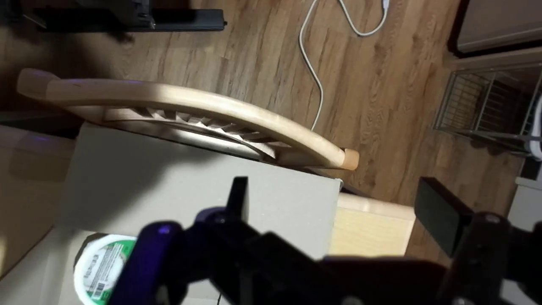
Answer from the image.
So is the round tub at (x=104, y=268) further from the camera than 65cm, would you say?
No.

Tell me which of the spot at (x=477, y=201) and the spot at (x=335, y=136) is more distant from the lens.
The spot at (x=477, y=201).

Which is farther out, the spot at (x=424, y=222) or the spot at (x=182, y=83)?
The spot at (x=182, y=83).

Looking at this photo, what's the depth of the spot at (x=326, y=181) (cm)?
51.7cm.

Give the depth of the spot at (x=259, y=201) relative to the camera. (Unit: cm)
47.7cm.

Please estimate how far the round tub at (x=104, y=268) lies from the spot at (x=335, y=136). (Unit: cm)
115.9cm.

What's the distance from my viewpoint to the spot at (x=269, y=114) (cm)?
43.9cm.

